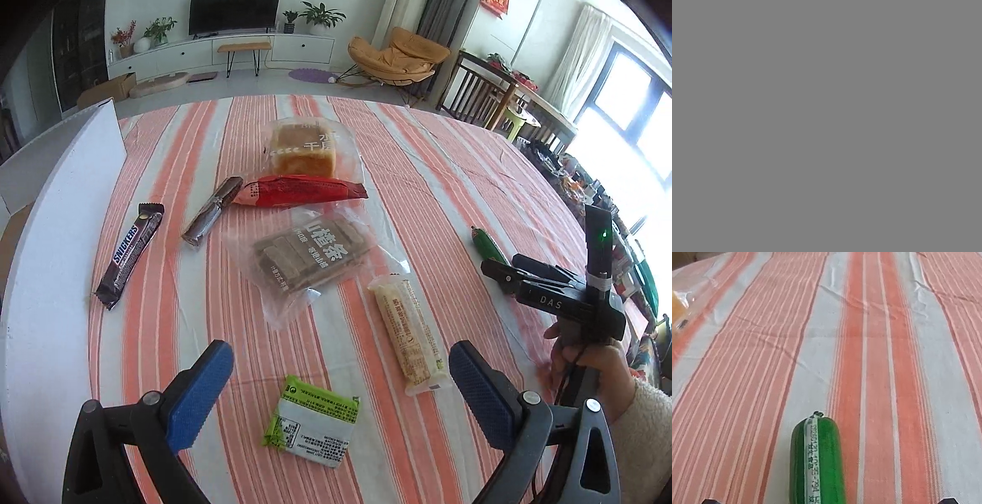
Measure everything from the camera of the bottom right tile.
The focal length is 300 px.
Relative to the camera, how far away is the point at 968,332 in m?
0.199

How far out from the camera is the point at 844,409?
163 millimetres

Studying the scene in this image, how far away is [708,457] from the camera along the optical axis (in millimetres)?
153

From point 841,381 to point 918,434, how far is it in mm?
59

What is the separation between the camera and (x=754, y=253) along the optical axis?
0.423 metres

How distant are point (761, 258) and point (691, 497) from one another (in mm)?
347

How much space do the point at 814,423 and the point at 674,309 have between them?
19.3 cm

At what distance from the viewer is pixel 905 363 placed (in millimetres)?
185

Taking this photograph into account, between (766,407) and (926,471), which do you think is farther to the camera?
(766,407)

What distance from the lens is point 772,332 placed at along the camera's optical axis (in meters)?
0.235

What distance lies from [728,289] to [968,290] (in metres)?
0.258

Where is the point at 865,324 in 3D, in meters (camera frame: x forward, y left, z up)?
(0.222, -0.029, 0.041)

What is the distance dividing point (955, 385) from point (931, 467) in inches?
2.29

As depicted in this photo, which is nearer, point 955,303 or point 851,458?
point 851,458

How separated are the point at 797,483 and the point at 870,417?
6.0 cm

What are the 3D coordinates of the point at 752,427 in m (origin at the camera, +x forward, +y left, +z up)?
(0.165, 0.043, -0.028)

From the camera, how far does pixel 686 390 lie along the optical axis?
0.202 metres

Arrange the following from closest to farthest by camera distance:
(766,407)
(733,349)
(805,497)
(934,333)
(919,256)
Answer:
(805,497), (766,407), (934,333), (733,349), (919,256)

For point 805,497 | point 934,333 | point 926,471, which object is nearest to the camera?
point 805,497

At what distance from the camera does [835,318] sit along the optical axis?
0.235 meters

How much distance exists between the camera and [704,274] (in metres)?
0.400

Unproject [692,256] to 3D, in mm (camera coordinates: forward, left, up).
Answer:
(2384, 1207, 1156)

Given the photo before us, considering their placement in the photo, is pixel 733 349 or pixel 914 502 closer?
pixel 914 502
